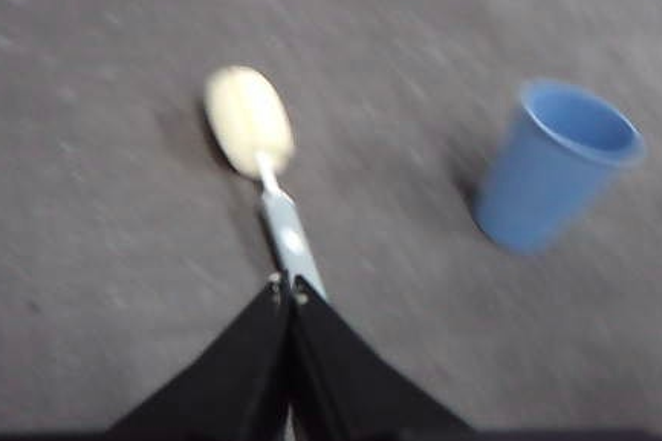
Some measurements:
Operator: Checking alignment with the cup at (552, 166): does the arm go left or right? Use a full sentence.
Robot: With respect to the fingers, the cup at (552, 166) is located on the right.
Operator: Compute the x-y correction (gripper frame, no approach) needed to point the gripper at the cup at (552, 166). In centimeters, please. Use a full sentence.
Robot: The sideways and vertical offset from the gripper's axis to the cup at (552, 166) is 17.2 cm right and 9.1 cm down.
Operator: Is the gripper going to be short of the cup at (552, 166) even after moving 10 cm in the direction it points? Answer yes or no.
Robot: Yes
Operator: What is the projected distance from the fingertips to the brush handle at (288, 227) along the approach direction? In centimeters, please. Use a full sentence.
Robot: Along the tool axis, the brush handle at (288, 227) sits beyond the tool tip by 28.1 cm.
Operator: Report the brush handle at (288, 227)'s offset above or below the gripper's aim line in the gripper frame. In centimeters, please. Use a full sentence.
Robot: The up/down move of the end effector in its own frame that lines it up with the brush handle at (288, 227) is 12.2 cm down.
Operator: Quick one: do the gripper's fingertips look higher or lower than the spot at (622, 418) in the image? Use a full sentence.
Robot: In the image, the gripper's fingertips appear higher than the spot at (622, 418).
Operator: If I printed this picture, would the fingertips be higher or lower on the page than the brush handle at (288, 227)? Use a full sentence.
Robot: In the picture, the fingertips appear lower than the brush handle at (288, 227).
